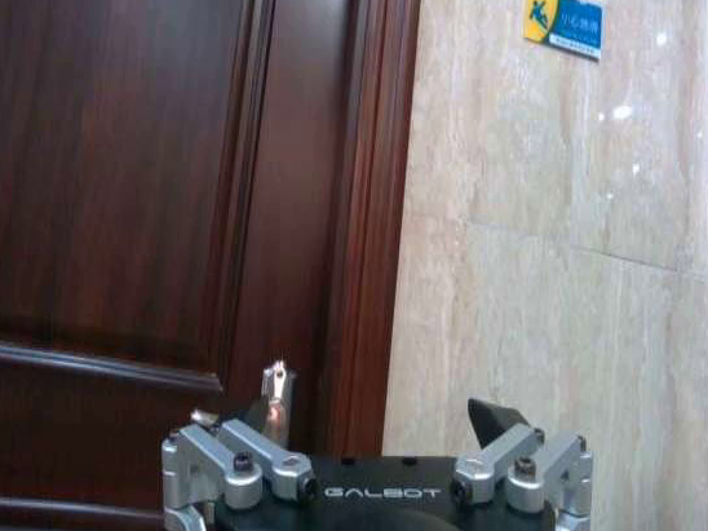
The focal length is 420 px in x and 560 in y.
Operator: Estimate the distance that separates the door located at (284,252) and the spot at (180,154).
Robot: 17.0 cm.
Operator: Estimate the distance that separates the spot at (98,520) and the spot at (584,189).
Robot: 69.3 cm.
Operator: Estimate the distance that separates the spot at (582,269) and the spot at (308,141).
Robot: 39.0 cm.
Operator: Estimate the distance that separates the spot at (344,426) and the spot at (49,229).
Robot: 41.1 cm.
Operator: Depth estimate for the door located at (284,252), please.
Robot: 57.5 cm.
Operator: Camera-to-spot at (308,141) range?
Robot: 59.3 cm.
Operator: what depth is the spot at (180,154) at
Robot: 55.9 cm.
